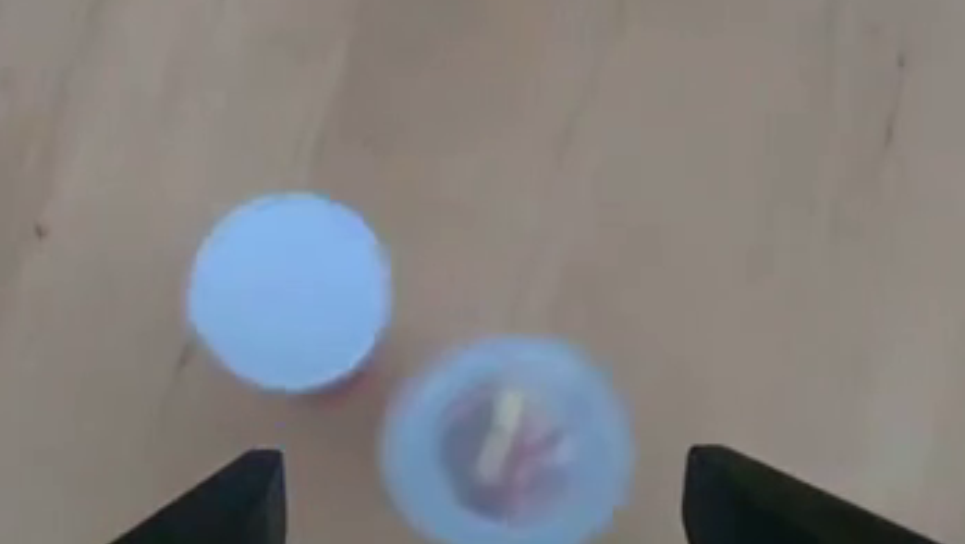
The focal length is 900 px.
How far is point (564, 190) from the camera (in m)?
0.187
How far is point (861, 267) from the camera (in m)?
0.188
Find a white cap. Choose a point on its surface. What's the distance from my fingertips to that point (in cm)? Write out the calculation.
Where the fingertips would meet: at (503, 493), depth ≈ 10.9 cm
White cap: at (292, 284), depth ≈ 11.9 cm
Forward = object depth - fingertip depth = 11.9 - 10.9 = 1.0 cm
Right of the fingertips ≈ -2.7 cm
Down from the fingertips ≈ -2.6 cm
Straight-line distance = √(forward² + right² + down²) = √(1.0² + (-2.7)² + (-2.6)²) = 3.9 cm
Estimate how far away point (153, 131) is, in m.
0.184
